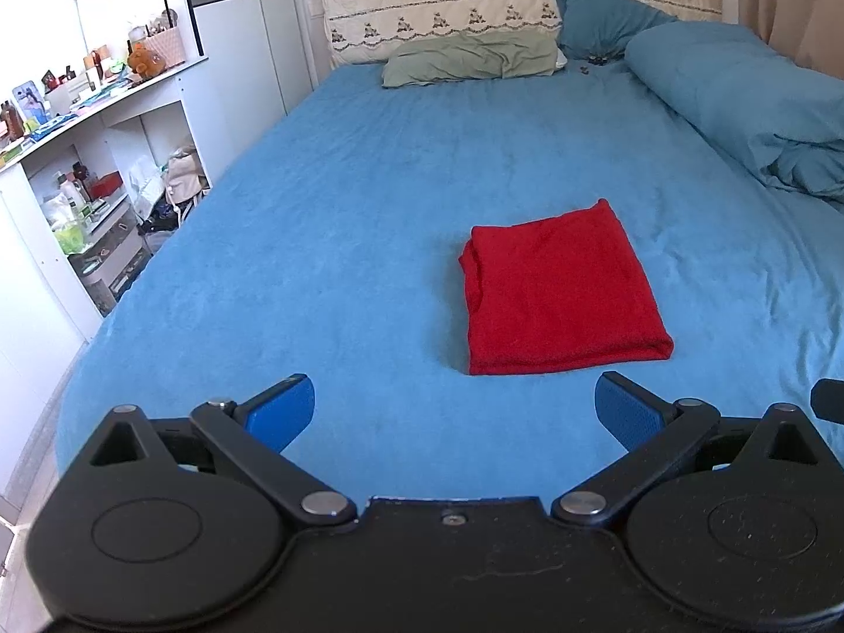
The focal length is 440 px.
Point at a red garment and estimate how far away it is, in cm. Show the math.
Location: (562, 291)
Edge pixels: (465, 299), (646, 277)
Size in pixels = √((646 − 465)² + (299 − 277)²) = 182 px
Actual size ≈ 23.3 cm
Depth = focal length × actual size ÷ size in pixels = 440 × 23.3 ÷ 182 = 56.3 cm
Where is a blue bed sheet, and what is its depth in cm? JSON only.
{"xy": [354, 235], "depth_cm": 68.2}
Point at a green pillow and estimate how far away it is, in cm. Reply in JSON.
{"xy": [471, 59], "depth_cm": 137.0}
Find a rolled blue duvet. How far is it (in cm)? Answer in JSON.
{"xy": [770, 118], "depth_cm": 63.2}
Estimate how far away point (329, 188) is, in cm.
81.9
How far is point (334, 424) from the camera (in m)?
0.421
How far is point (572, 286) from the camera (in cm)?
52.8
